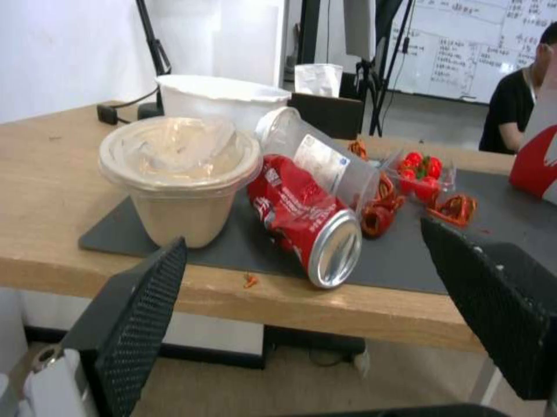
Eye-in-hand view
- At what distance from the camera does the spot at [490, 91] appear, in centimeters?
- 256.8 cm
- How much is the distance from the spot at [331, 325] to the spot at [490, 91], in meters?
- 3.156 m
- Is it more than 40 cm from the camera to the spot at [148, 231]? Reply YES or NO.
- NO
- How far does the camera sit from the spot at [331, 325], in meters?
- 0.232 m
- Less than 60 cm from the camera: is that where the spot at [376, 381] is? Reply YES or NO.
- NO
